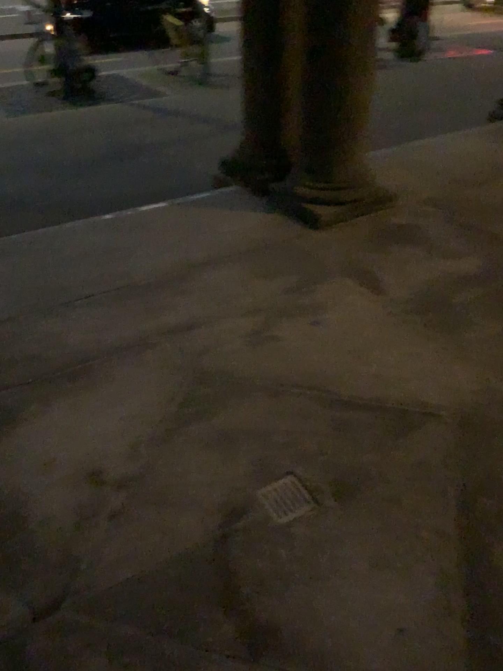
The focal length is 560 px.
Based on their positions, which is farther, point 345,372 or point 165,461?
point 345,372

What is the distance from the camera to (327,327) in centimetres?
244

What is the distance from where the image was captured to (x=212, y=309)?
259 cm

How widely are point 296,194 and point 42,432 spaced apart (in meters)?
2.08

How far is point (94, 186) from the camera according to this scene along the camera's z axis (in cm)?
445

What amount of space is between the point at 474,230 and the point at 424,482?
1942 mm

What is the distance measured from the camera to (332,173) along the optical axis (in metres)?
3.25

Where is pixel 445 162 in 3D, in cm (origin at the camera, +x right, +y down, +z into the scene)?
(148, -126, 421)

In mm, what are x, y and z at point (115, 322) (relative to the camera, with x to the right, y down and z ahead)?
(-614, -27, 2520)

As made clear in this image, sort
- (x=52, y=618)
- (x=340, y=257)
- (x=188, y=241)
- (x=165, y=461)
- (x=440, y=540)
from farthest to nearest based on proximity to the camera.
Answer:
(x=188, y=241)
(x=340, y=257)
(x=165, y=461)
(x=440, y=540)
(x=52, y=618)

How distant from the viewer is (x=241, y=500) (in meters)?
1.71

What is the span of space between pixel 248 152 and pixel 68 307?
186 cm

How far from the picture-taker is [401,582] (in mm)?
1480

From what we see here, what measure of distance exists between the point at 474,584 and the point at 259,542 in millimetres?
583

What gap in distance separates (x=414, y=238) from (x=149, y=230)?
1.55 metres

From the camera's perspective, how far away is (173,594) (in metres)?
1.46

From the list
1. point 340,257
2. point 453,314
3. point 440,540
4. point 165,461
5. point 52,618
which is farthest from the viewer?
point 340,257

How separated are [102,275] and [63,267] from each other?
0.85 feet

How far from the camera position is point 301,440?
1.91 m

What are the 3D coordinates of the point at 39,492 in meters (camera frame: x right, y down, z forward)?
(-0.66, 0.52, 1.74)

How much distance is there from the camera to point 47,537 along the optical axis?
1.61m

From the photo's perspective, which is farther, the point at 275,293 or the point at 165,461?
the point at 275,293

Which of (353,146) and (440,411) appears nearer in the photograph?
(440,411)
